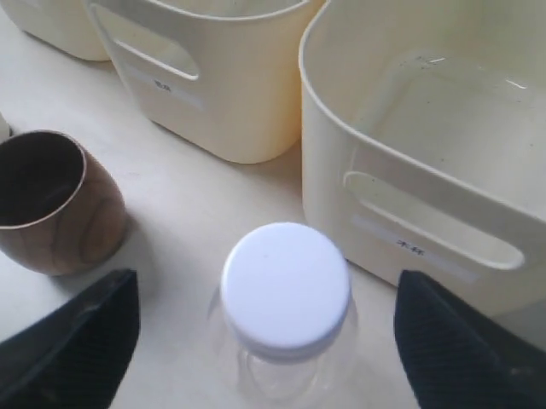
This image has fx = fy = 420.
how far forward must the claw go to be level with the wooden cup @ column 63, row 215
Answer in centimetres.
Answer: 10.9 cm
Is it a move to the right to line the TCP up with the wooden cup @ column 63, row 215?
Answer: no
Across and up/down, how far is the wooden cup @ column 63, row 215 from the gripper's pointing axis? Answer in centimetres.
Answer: left: 11.1 cm, down: 2.2 cm
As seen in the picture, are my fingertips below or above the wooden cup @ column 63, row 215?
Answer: below
